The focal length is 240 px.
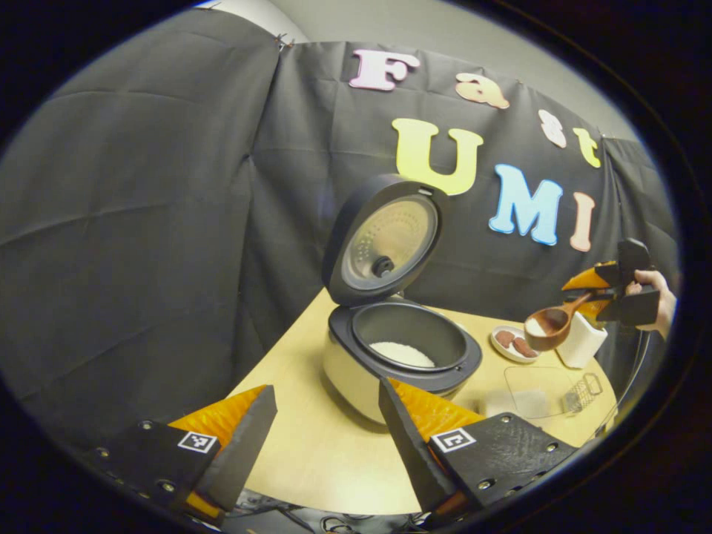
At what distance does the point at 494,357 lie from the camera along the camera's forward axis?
1.862 ft

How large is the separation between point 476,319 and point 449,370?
0.592 meters

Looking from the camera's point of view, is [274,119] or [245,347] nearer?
[274,119]

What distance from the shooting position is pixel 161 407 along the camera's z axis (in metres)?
0.481

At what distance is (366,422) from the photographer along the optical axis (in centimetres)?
33.7

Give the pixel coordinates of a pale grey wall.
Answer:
(444,29)

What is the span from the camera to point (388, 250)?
43.8 centimetres

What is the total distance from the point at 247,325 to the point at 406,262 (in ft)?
2.877

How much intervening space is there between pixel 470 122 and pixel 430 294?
0.825 metres

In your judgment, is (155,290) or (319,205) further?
(319,205)

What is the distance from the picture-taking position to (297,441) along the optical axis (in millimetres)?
270

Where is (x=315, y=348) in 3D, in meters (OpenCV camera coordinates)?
(-0.093, 0.223, 0.531)

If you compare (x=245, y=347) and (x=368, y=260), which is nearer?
(x=368, y=260)

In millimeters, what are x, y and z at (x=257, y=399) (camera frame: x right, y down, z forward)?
(-54, 86, 107)

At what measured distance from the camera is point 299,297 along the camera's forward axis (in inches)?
39.42

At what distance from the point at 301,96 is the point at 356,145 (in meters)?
0.370

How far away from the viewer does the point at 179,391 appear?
0.576 metres

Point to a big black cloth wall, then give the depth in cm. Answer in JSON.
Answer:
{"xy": [147, 222], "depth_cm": 45.7}

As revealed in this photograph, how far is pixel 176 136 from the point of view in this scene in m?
0.453
